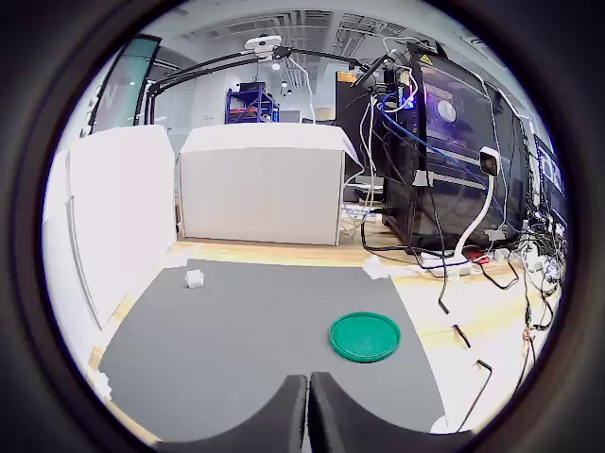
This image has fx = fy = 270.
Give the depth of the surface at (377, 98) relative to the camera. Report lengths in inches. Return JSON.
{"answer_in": 21.5}

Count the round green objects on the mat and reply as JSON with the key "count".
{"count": 1}

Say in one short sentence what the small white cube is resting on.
The small white cube is on the grey mat.

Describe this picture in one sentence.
A fisheye view shows a workbench with a grey mat holding a round green dish and a small white cube, with white panels behind and a dark cabinet and tangled cables to the right.

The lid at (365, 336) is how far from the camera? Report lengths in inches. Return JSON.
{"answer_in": 11.2}

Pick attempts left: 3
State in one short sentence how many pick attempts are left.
There are 3 pick attempts left.

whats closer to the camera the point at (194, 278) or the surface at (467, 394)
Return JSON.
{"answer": "surface at (467, 394)"}

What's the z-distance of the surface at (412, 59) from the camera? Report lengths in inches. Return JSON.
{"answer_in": 14.4}

